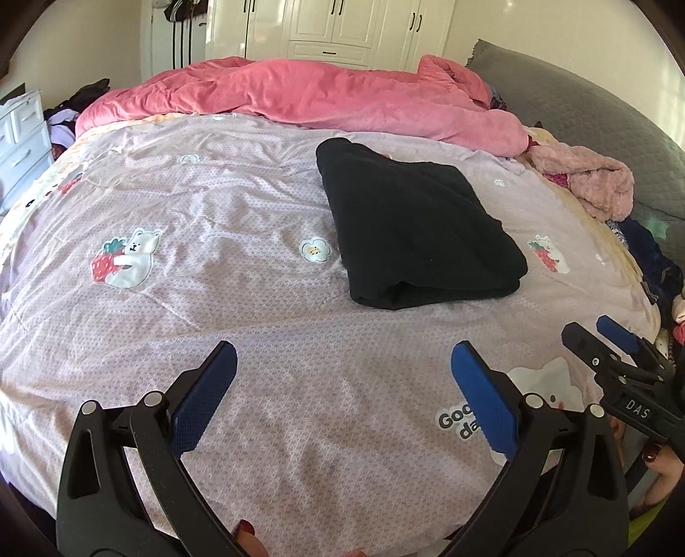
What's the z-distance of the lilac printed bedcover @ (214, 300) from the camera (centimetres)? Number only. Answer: 20.5
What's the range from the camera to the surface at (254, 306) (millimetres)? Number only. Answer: 210
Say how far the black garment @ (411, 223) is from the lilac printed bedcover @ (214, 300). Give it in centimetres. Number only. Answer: 18.6
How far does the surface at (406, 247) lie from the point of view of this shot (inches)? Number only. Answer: 8.6
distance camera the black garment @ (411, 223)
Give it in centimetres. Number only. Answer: 23.0
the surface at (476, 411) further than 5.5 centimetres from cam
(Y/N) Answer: Y
